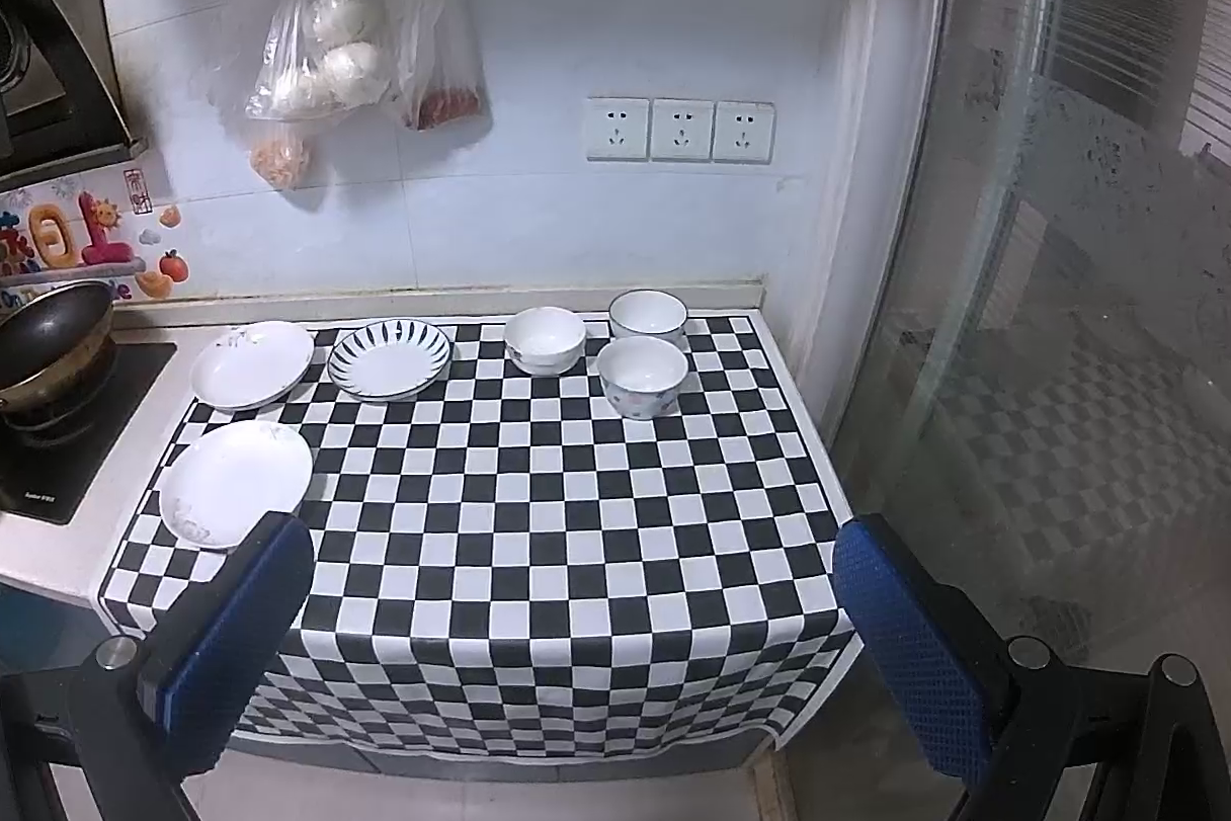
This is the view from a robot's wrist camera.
Before the grasp: does the white bowl seen at (x=546, y=338) fit within a 300 mm grip aperture?
=> yes
What depth does the camera see the black-and-white checkered cloth seen at (x=540, y=571) at, in mm?
=> 610 mm
Give me the range from the camera to the black cooktop seen at (x=62, y=462). Give it in mm.
=> 676 mm
